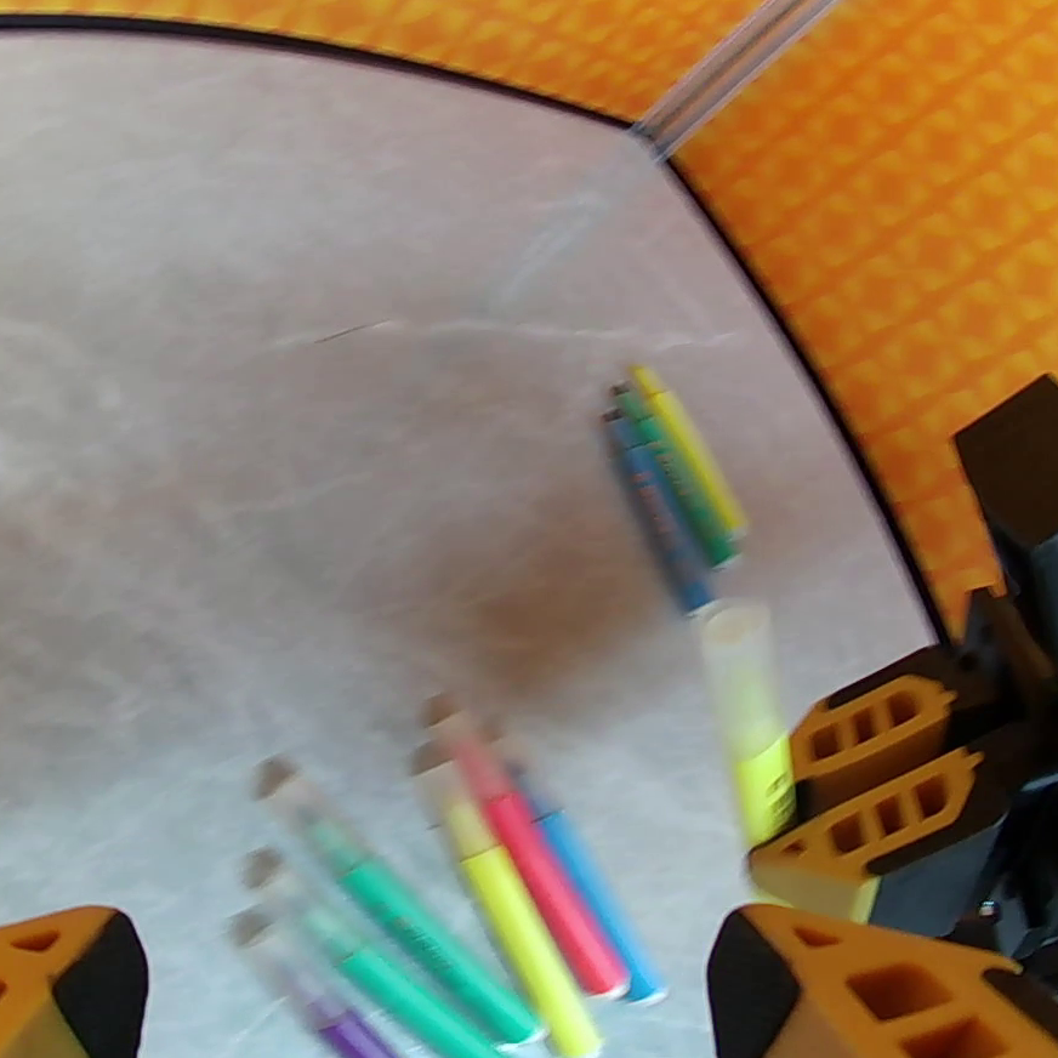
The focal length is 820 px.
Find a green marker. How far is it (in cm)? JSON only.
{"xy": [716, 541], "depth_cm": 43.2}
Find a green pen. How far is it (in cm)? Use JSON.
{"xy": [365, 879], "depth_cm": 24.6}
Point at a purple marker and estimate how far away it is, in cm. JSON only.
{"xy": [284, 968], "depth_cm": 22.8}
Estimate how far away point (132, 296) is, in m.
0.308
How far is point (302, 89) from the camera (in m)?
0.440
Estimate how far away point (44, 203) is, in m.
0.303
